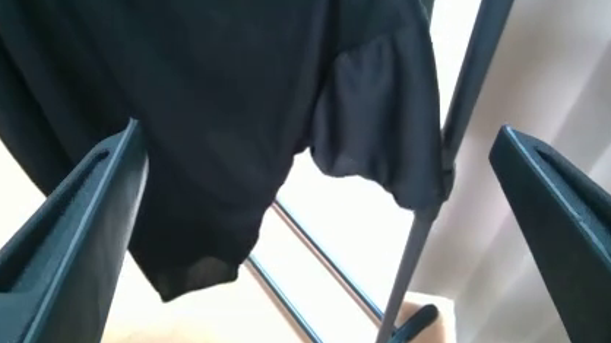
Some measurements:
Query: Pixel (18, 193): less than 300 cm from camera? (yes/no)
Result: yes
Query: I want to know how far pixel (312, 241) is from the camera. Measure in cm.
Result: about 126.2 cm
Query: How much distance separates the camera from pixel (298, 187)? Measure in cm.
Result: about 137.1 cm
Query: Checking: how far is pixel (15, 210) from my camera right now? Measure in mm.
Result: about 1314 mm
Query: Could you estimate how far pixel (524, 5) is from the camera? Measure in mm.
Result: about 526 mm
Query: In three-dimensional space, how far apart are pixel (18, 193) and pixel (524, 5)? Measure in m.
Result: about 1.389 m
